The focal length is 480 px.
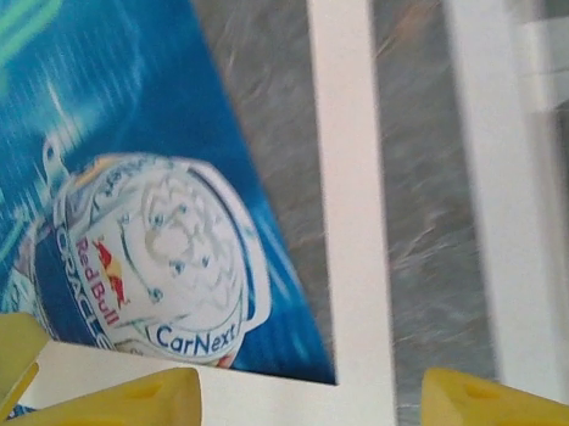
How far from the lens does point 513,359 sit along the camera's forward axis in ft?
0.548

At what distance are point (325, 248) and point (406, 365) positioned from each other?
5.7 centimetres

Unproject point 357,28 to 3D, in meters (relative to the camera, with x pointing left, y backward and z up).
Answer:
(-0.028, -0.180, 0.070)

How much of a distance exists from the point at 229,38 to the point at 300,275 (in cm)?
10.8

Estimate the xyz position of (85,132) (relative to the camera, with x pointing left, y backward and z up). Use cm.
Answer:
(10.7, -26.2, 4.4)

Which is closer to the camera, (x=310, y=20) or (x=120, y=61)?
(x=310, y=20)

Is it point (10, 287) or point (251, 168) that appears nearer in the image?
point (251, 168)

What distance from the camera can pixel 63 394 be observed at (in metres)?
0.303

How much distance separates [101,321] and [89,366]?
3.4 cm

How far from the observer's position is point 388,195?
0.183 metres

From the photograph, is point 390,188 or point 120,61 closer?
point 390,188

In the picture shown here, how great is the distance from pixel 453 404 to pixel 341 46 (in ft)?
0.478

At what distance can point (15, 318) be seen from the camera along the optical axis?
18.2cm

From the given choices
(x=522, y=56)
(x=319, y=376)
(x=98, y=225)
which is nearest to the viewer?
(x=522, y=56)

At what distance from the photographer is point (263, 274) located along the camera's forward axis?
0.710ft

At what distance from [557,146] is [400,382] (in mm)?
108

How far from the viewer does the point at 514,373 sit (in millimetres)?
167

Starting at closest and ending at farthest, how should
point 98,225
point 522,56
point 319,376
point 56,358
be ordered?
point 522,56 < point 319,376 < point 98,225 < point 56,358

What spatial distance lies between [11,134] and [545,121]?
0.946ft

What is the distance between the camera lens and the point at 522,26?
0.498ft

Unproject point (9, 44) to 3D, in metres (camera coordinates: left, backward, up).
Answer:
(0.161, -0.285, 0.099)

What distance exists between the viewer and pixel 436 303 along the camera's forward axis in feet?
0.586

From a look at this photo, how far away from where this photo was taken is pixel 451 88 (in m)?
0.166
